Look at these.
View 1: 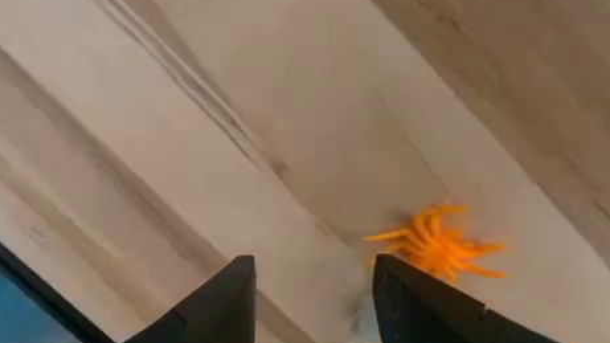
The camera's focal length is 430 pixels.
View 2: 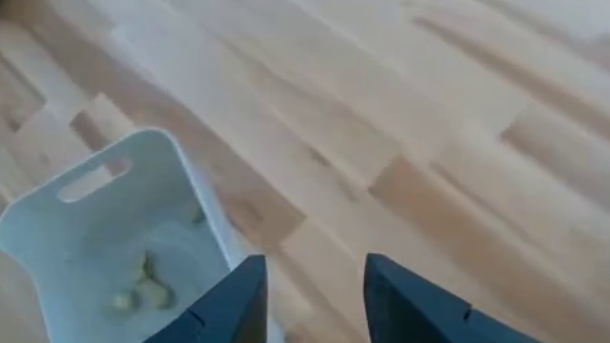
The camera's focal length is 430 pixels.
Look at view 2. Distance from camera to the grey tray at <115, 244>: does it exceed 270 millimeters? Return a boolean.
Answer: True
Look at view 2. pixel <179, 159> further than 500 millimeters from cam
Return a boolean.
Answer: False
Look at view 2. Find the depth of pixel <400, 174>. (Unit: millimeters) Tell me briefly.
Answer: Depth: 324 millimeters.
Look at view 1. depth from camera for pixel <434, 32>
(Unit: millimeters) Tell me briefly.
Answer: It's 92 millimeters away.
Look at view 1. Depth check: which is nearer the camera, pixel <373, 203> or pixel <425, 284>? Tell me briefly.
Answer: I'd say pixel <425, 284>.
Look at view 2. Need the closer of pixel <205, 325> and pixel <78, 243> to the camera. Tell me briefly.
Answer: Pixel <205, 325> is closer.
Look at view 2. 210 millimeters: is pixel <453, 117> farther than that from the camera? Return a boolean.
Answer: True
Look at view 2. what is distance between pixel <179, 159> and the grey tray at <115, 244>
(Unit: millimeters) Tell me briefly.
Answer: That's roughly 93 millimeters.
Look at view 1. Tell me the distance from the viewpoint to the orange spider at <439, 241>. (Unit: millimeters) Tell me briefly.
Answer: I'd say 113 millimeters.
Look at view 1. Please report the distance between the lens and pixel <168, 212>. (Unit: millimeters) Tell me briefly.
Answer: About 141 millimeters.
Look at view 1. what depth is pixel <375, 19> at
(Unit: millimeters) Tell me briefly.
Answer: I'd estimate 94 millimeters.
